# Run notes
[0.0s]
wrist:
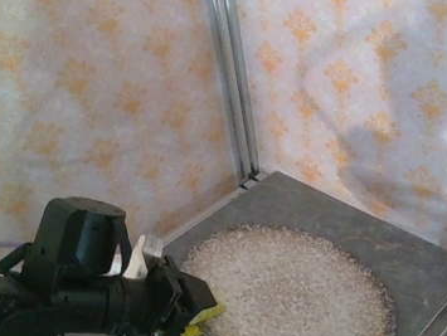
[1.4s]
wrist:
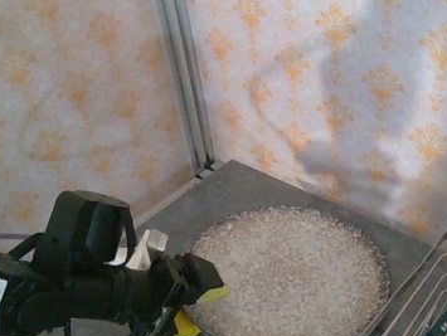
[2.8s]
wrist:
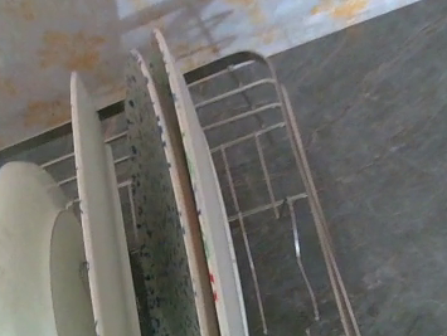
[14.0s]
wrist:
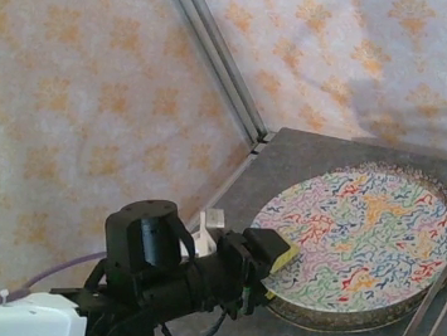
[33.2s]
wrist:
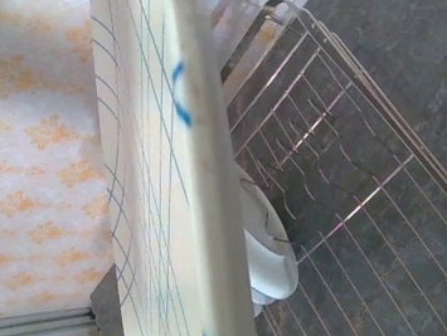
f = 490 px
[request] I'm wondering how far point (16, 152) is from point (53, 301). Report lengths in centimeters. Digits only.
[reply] 44.3
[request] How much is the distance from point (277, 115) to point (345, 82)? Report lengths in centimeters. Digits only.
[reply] 10.7
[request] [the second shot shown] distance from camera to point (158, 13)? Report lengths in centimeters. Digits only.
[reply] 79.2
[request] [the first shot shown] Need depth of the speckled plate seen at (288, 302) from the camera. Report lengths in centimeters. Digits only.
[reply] 61.1
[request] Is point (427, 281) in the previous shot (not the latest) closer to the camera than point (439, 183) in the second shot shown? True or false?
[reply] true
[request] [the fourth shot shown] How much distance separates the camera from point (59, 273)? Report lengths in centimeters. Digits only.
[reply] 75.0
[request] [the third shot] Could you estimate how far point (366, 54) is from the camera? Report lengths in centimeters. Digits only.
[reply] 41.6
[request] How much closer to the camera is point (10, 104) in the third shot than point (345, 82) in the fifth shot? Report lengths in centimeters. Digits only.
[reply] 9.7
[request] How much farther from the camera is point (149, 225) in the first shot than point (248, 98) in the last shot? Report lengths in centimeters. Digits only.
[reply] 20.4
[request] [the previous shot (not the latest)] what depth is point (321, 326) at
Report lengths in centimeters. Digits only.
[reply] 54.9
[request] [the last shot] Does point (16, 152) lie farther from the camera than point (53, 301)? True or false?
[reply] false
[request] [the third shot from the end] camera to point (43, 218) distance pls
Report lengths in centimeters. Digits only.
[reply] 28.3
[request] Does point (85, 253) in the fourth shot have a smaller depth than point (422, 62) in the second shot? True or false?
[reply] false
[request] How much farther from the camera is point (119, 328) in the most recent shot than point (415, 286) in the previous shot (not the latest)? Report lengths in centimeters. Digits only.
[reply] 37.5
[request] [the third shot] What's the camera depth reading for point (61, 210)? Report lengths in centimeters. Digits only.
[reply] 31.7
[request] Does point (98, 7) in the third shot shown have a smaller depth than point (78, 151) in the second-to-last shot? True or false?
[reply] true
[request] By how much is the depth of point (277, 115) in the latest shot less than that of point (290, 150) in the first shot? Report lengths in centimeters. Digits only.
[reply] 23.7
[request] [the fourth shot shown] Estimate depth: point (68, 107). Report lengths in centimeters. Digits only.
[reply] 71.0
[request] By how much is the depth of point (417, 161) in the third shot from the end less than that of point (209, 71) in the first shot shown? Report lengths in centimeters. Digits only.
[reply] 46.9
